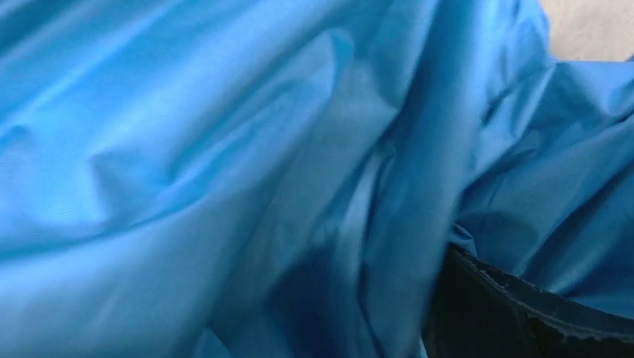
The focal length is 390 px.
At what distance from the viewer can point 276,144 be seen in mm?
122

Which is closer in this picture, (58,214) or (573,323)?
(573,323)

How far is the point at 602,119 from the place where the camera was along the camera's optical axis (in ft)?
0.466

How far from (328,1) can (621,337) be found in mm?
113

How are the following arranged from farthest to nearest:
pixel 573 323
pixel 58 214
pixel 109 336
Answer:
pixel 58 214 → pixel 109 336 → pixel 573 323

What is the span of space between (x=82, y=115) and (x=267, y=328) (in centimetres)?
8.9

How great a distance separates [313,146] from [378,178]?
24mm

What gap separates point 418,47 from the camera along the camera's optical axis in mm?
127

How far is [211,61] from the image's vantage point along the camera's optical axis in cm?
12.0

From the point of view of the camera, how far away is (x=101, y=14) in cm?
12.2

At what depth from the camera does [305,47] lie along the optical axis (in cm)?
12.7

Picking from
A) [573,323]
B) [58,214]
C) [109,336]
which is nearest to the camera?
[573,323]

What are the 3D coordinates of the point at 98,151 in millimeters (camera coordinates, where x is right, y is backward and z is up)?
(-66, -118, 8)

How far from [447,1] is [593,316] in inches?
4.06

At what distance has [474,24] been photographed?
125mm

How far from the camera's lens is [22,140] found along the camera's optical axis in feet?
0.390

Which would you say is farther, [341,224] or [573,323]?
[341,224]

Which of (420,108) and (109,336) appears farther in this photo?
(420,108)

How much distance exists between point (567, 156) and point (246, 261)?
0.119 m

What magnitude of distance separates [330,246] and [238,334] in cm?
4.2

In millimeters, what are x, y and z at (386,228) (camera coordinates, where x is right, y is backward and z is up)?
(22, -124, -16)

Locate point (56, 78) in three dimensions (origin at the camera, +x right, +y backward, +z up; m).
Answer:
(-0.080, -0.120, 0.031)

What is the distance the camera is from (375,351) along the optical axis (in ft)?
0.404
